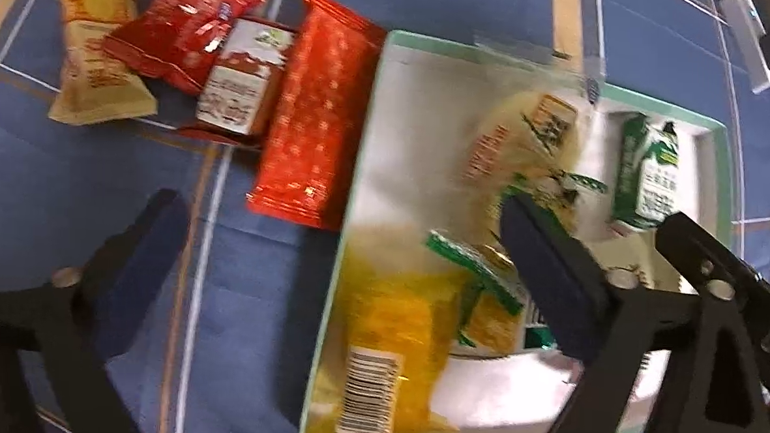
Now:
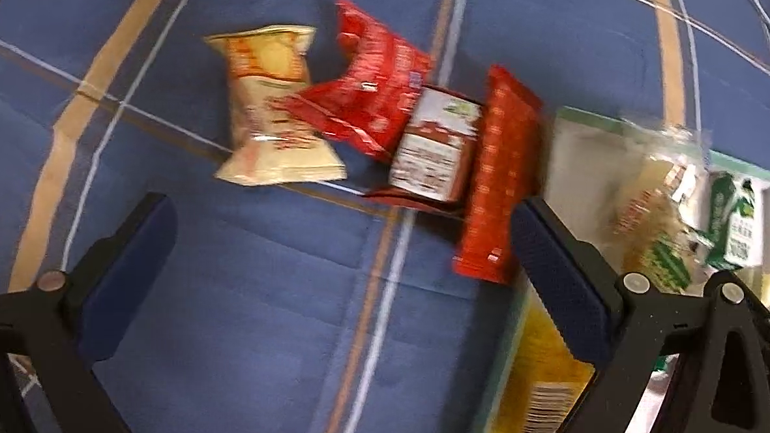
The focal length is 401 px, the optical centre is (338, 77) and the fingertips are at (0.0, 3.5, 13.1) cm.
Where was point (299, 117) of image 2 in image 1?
[113, 55]
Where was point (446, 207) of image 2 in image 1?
[249, 140]
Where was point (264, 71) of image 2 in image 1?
[89, 16]
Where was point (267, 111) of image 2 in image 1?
[85, 52]
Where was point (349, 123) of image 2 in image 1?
[160, 59]
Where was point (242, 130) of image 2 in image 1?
[65, 71]
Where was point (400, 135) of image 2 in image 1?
[210, 68]
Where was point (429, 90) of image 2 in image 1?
[243, 21]
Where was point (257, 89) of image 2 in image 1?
[80, 32]
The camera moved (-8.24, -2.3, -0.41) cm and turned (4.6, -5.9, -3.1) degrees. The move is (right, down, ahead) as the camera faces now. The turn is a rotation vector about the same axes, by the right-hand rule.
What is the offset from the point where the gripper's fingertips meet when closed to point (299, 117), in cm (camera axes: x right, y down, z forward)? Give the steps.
In image 1: (113, 55)
Lens distortion: too large to triangulate
Estimated depth ≈ 21.1 cm
Right of the camera = (x - centre x) × depth / focal length = (299 - 338) × 21.1 / 401 = -2.1 cm
Down from the camera = (y - centre y) × depth / focal length = (117 - 77) × 21.1 / 401 = 2.1 cm
Offset = (right, down, depth) - fingertips = (-2.1, 2.1, 21.1) - (0.0, 3.5, 13.1) = (-2.1, -1.4, 8.0) cm
Is that point where the fingertips would close? no
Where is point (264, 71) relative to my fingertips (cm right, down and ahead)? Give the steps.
In image 1: (89, 16)
Lens distortion: too large to triangulate
Estimated depth ≈ 21.8 cm
Right of the camera = (x - centre x) × depth / focal length = (264 - 338) × 21.8 / 401 = -4.0 cm
Down from the camera = (y - centre y) × depth / focal length = (71 - 77) × 21.8 / 401 = -0.3 cm
Offset = (right, down, depth) - fingertips = (-4.0, -0.3, 21.8) - (0.0, 3.5, 13.1) = (-4.0, -3.8, 8.7) cm
Is that point where the fingertips would close? no
